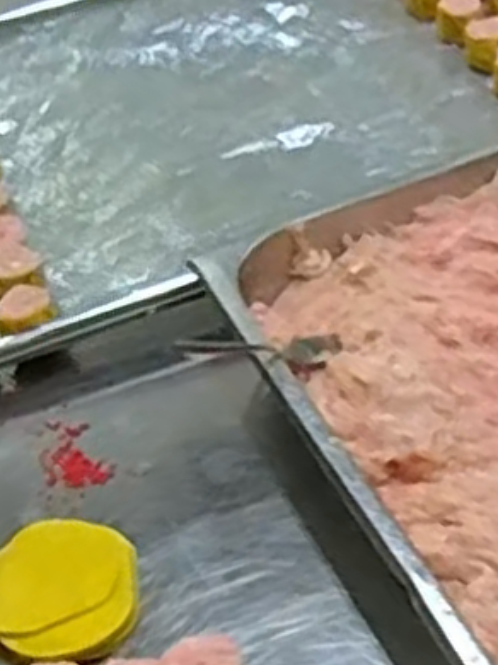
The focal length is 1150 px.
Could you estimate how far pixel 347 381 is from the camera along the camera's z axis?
64.3cm

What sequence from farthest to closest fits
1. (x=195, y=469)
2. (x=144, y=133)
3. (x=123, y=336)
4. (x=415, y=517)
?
(x=144, y=133)
(x=123, y=336)
(x=195, y=469)
(x=415, y=517)

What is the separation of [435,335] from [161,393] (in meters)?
0.18

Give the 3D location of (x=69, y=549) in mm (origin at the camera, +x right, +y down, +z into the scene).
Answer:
(-98, 119, 623)

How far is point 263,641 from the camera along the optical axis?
0.58 m

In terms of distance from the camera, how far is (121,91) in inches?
38.84

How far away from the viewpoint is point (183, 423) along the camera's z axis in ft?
2.33

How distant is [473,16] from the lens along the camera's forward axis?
96.2cm

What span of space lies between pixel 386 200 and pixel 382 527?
0.911 ft

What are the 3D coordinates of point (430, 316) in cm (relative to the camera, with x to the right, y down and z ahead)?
(10.8, -0.9, 68.4)

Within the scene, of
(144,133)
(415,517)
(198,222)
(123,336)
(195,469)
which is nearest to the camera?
(415,517)

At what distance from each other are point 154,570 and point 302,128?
1.382ft

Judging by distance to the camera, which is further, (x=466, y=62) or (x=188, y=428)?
(x=466, y=62)

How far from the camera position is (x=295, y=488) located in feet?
2.17

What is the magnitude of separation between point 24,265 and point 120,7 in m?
0.35

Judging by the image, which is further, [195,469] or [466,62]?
[466,62]

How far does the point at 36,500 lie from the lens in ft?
2.19

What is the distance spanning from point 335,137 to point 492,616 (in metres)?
0.47

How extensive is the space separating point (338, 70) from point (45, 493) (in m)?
0.48

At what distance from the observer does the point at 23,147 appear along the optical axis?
0.93 meters

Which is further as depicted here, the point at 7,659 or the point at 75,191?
the point at 75,191

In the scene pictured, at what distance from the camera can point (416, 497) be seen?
22.98 inches

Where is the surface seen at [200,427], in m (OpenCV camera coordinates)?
(-0.030, 0.058, 0.707)
